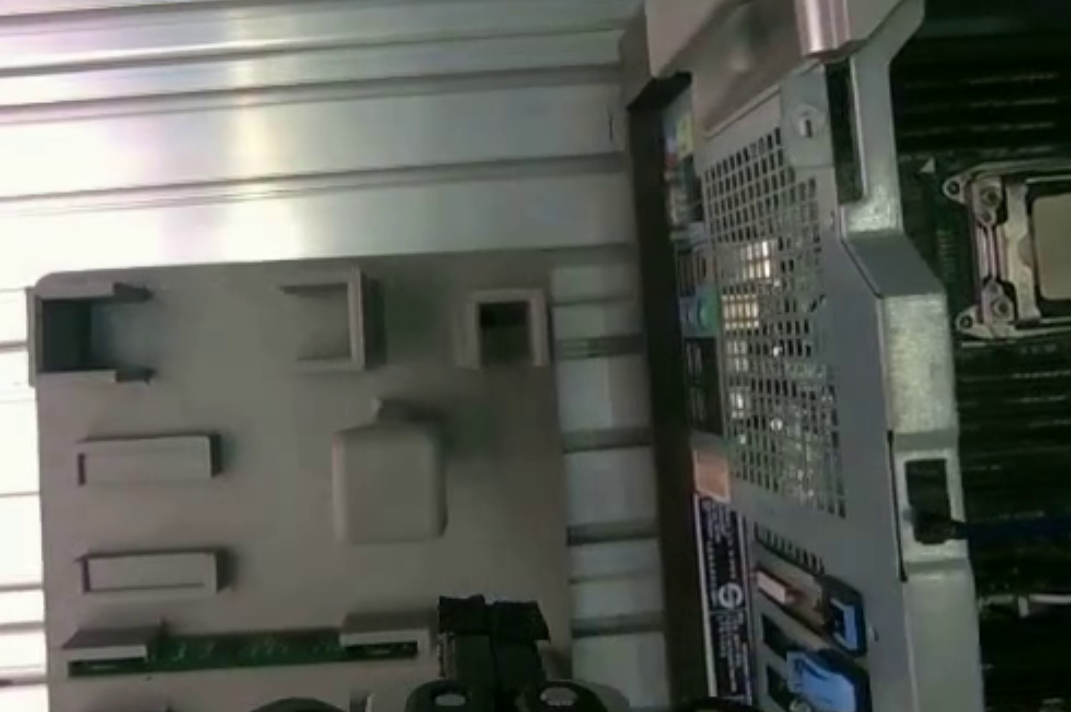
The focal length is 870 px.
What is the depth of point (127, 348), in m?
0.36
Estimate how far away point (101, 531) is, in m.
0.35
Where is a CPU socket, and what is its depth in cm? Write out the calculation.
Pixel: (1052, 219)
Opposite edges: (1039, 160), (1052, 329)
Size in the image = √((1052 - 1039)² + (329 - 160)²) = 169 px
True size ≈ 7.1 cm
Distance from the camera = focal length · true size / size in the image = 870 · 7.1 / 169 = 36.6 cm
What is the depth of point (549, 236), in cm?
37.1
